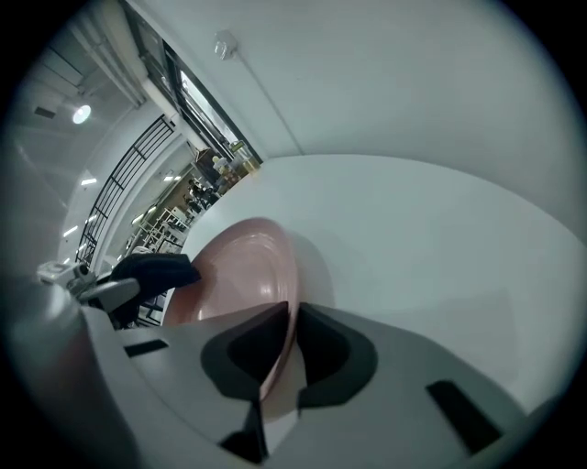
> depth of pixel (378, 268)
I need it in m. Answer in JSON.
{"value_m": 0.117}
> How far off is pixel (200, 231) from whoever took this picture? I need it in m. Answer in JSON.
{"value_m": 0.512}
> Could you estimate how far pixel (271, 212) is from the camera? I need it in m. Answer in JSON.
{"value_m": 0.288}
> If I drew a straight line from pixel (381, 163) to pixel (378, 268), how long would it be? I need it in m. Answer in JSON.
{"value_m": 0.196}
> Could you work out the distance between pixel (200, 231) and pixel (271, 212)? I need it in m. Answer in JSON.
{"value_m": 0.418}
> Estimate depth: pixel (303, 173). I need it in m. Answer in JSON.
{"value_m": 0.336}
